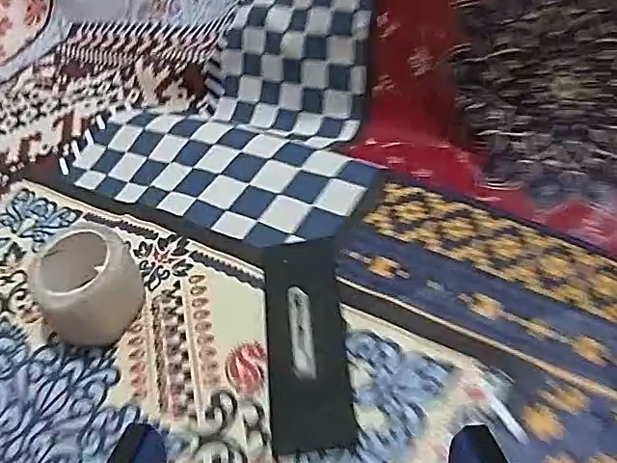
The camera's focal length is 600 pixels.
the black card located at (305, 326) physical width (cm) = 2.3
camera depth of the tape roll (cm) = 19.1
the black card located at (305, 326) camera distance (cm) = 18.5
